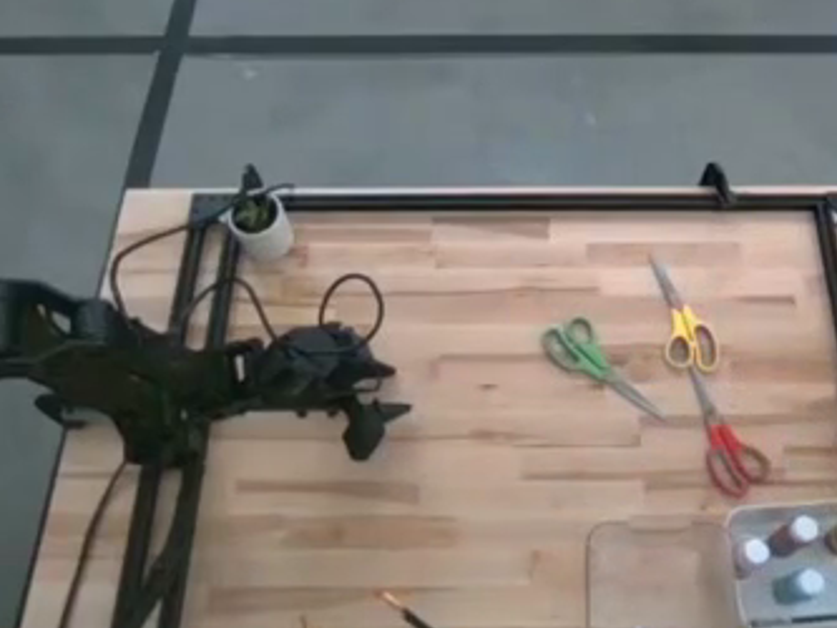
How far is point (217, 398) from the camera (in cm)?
86.9
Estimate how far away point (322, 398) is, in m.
0.968
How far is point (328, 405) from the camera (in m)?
0.979
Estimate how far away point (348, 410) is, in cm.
98.9
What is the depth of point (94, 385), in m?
0.804
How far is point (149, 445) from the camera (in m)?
0.916
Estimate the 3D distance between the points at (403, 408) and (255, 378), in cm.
20.9
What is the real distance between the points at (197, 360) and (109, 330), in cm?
13.4
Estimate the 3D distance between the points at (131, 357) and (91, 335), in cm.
5.3
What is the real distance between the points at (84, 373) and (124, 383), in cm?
7.1
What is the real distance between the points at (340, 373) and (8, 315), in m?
0.358
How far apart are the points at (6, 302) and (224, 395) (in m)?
0.243
